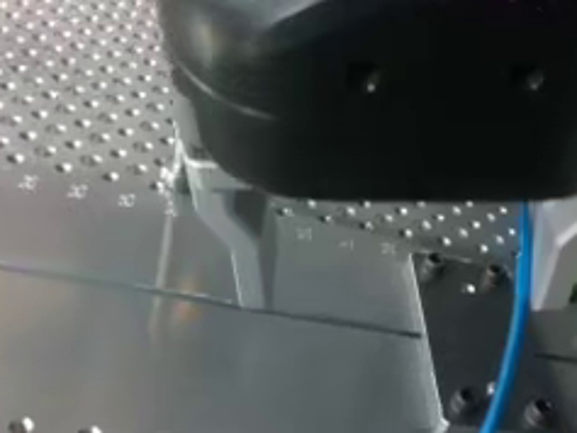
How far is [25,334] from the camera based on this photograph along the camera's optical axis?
257mm

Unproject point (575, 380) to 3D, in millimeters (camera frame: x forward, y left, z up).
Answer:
(297, -119, -68)

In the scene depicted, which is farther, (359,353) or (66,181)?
(66,181)

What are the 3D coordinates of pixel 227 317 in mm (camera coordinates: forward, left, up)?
(284, 23, -39)

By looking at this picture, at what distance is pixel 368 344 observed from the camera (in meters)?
0.289

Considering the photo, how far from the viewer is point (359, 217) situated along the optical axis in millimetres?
360

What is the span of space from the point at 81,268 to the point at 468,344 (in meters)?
0.156

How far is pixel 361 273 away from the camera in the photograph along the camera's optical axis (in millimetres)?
325

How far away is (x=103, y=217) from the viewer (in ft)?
1.039

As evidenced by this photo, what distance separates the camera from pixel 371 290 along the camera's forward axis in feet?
1.037

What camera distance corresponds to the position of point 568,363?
0.304 meters

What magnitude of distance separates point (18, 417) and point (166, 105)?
0.211 m

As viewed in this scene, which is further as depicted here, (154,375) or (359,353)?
(359,353)

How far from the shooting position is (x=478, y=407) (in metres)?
0.268

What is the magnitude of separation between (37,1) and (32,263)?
24.4 centimetres

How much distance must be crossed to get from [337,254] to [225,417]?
108 mm

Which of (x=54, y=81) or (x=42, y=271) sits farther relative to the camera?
(x=54, y=81)
